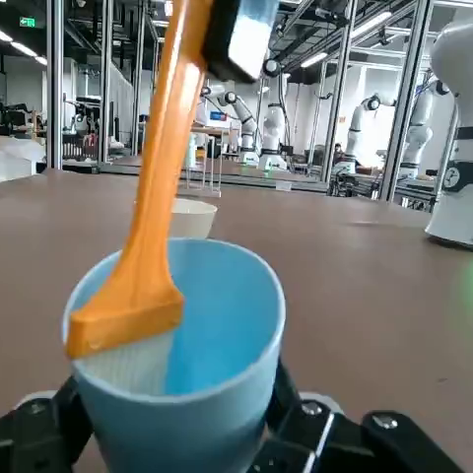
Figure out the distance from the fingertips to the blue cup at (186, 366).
2 millimeters
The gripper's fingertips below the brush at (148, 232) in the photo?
yes
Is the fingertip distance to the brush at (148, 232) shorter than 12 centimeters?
yes
